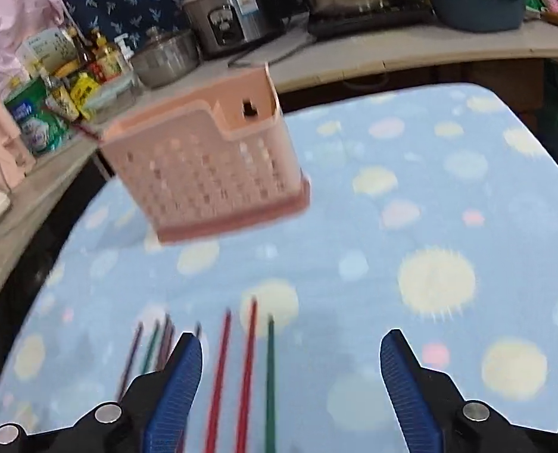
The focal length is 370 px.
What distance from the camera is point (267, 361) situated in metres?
0.267

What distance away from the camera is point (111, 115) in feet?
2.773

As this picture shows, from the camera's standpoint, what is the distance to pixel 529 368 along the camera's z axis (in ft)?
0.621

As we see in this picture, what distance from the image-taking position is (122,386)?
291 mm

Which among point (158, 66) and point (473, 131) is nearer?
point (473, 131)

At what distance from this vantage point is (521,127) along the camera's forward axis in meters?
0.378

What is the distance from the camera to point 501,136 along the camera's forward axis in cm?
37.4

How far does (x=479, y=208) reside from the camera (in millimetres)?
305

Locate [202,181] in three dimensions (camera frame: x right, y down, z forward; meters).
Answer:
(-0.076, -0.045, 0.361)

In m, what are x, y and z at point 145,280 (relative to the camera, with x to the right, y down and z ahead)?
(-0.149, 0.059, 0.389)

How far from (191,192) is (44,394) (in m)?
0.277

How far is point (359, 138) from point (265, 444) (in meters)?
0.369

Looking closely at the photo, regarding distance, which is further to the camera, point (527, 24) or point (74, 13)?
point (74, 13)

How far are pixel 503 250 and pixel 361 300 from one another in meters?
0.127

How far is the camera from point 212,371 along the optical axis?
0.906 ft

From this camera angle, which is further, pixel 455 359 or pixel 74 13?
pixel 74 13

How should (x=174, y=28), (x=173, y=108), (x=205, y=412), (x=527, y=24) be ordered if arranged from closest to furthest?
(x=205, y=412)
(x=173, y=108)
(x=527, y=24)
(x=174, y=28)

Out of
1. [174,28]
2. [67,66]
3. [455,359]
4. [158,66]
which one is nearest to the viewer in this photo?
[455,359]

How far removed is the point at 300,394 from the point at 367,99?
452 mm

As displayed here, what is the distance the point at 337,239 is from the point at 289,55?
1.793ft

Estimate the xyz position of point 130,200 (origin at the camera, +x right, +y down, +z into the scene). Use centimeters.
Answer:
(-23.3, -4.2, 54.8)

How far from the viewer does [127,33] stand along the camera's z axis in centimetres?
114.1

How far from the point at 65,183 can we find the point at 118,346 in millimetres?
387
